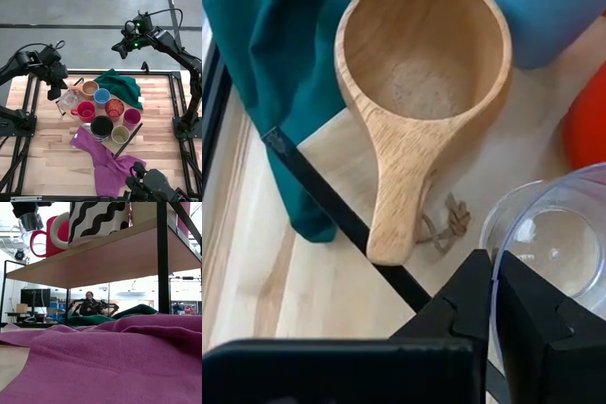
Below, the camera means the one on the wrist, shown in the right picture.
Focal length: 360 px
Question: how far away is the wooden cup at 422,62 from the camera in this shot
Report lengths in cm.
Answer: 22.5 centimeters

Question: Find the distance between the green cloth at 270,68 and the spot at 495,91. Report lengths in cm.
Answer: 28.7 centimeters

Question: Estimate the camera's range to the green cloth at 270,68. Report lengths in cm.
Answer: 38.6 centimeters

Question: Find the distance between the wooden cup at 422,62 and the spot at 482,118. Report lengths in cm.
Answer: 7.1 centimeters

Question: Estimate the camera's range to the spot at 217,321. Report lengths in cm.
Answer: 35.9 centimeters

Question: For this image, determine the depth of the spot at 407,152. Report lengths in cm.
Answer: 16.9 centimeters

Question: Distance between the spot at 255,271 and the spot at 217,321 please
Report lengths in cm.
Answer: 5.2 centimeters

